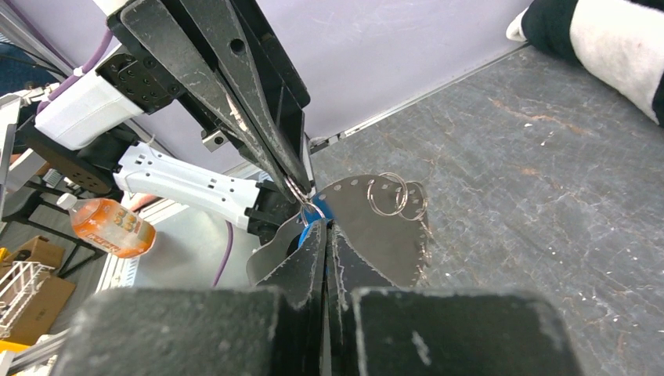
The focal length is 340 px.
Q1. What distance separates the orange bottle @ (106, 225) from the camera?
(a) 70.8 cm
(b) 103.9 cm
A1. a

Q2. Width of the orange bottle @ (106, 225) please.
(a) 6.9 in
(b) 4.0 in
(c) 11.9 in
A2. b

